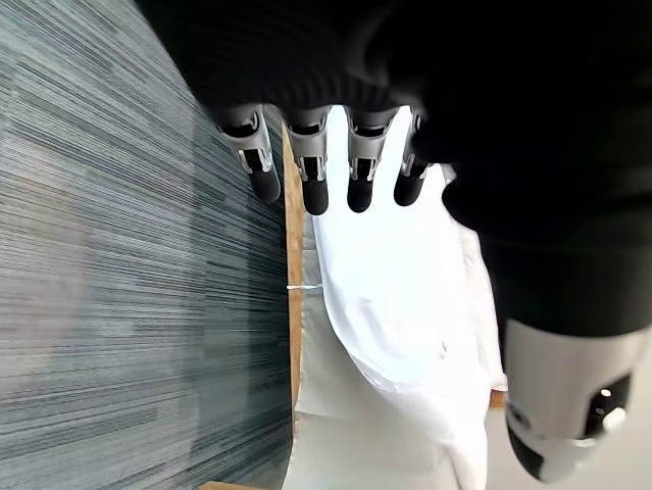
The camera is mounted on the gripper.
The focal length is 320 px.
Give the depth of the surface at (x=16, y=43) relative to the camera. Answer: Estimated at 0.453 meters.
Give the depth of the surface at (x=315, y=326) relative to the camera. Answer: Estimated at 0.582 meters.
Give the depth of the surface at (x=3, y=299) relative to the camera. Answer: Estimated at 0.403 meters.
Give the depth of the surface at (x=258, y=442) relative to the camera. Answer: Estimated at 0.790 meters.
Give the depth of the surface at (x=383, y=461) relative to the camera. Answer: Estimated at 0.500 meters.
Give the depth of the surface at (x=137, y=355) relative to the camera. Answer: Estimated at 0.547 meters.
